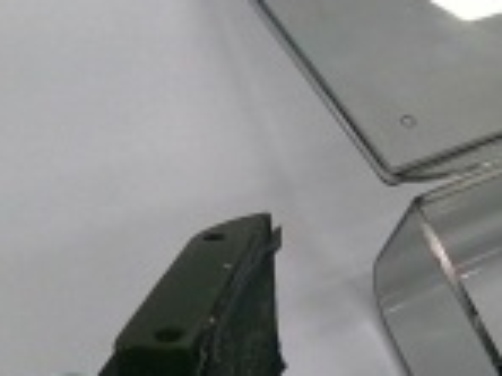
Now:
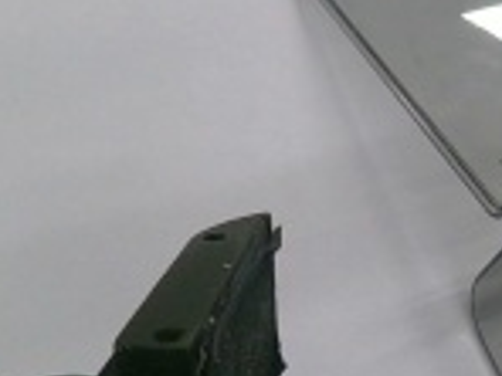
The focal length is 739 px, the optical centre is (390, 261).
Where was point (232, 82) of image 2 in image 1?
[96, 34]
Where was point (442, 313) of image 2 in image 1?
[341, 299]
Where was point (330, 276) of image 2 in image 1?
hidden
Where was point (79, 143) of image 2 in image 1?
out of view
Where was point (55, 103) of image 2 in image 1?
out of view
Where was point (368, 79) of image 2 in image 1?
[260, 32]
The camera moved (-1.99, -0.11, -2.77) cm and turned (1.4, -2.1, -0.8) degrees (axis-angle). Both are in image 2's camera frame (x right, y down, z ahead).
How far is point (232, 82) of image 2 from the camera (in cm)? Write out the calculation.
Same point in image 1: (96, 34)
Lens distortion: small
With the camera's turn undone = (96, 34) rotated by (-1.4, 2.1, 0.8) degrees = (132, 53)
Shift in x = 132 - 232 = -100 px
Pixels from centre = 132 - 390 = -258 px
Depth = (focal length × move right - pixels from centre × move ahead) / shift = (739 × (-1.99) - (-258) × (-2.77)) / (-100) = (-1470.61 - 714.66) / (-100) = -2185.27 / (-100) = 21.9 cm
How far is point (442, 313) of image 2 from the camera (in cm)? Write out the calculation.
Same point in image 1: (341, 299)
Lens distortion: small
With the camera's turn undone = (341, 299) rotated by (-1.4, 2.1, 0.8) degrees = (367, 317)
Shift in x = 367 - 442 = -75 px
Pixels from centre = 367 - 390 = -23 px
Depth = (focal length × move right - pixels from centre × move ahead) / shift = (739 × (-1.99) - (-23) × (-2.77)) / (-75) = (-1470.61 - 63.71) / (-75) = -1534.32 / (-75) = 20.5 cm
